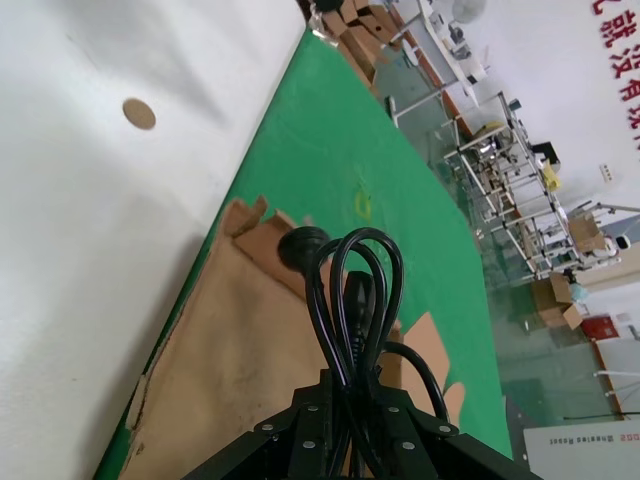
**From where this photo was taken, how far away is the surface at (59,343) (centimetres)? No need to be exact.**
20 cm.

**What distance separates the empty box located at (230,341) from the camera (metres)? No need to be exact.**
0.28 m.

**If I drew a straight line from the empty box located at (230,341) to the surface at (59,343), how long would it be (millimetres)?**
106 mm.

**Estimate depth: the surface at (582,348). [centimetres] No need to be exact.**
561 cm.

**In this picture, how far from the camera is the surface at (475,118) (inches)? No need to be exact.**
183 in.

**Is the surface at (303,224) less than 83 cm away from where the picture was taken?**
Yes.

